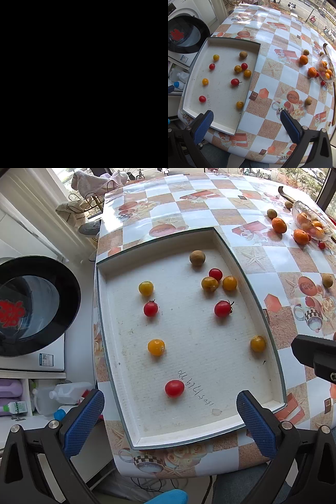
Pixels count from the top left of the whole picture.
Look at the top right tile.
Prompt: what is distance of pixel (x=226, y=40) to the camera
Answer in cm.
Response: about 24.8 cm

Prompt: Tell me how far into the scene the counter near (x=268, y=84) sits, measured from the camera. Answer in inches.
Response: about 9.6 in

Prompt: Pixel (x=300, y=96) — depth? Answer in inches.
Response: about 9.4 in

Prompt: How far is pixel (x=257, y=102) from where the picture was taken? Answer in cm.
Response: about 23.4 cm

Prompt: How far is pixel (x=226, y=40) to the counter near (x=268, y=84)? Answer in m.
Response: about 0.210 m

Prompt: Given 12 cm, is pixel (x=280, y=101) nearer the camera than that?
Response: no

